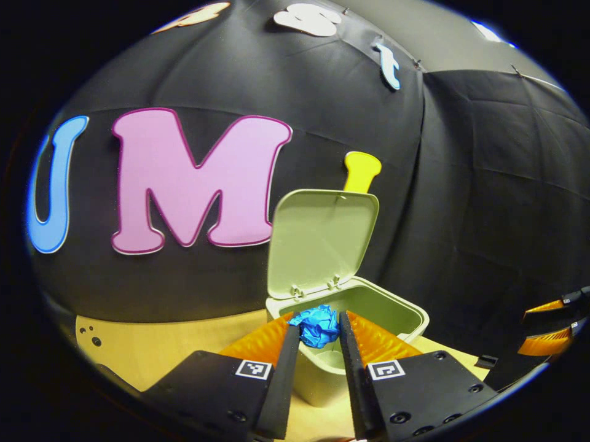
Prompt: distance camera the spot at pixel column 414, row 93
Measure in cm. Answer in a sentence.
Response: It's roughly 56.7 centimeters from the lens.

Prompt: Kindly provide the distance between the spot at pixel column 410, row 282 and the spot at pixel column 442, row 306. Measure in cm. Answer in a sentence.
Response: I get 20.2 centimeters.

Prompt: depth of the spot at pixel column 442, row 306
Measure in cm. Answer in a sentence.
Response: The depth is 58.0 centimeters.

